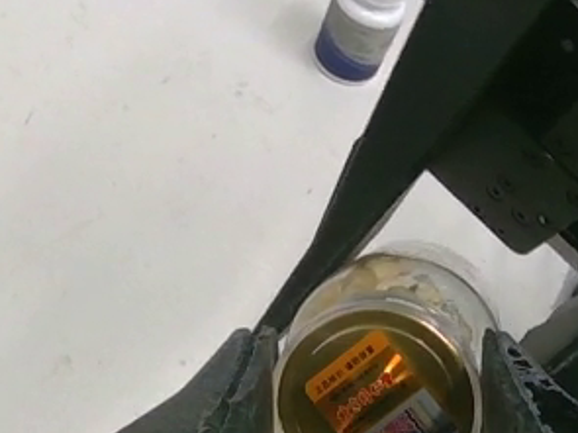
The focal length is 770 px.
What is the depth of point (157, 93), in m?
0.499
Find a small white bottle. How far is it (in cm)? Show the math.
Position in the image: (365, 16)
Edge pixels: (331, 1), (394, 32)
Span in the image = sqrt((394 - 331)^2 + (32 - 1)^2) = 70 px
Actual span ≈ 4.6 cm
Depth = focal length * actual span / span in the image = 770 * 4.6 / 70 = 50.6 cm
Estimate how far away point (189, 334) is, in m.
0.433
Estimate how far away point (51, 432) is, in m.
0.386
